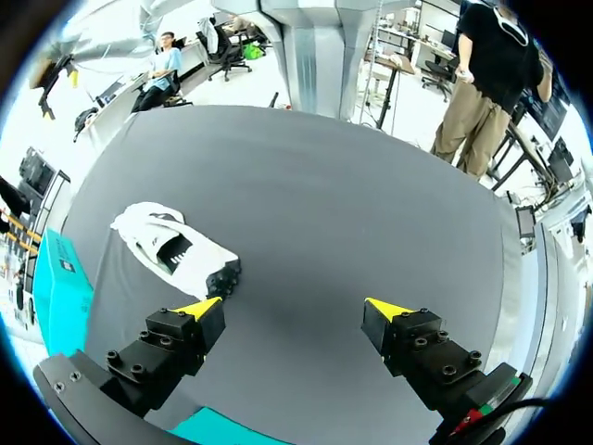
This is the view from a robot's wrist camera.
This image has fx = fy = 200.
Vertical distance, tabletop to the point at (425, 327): 21 cm.
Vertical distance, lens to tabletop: 29 cm.
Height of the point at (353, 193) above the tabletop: 0 cm.
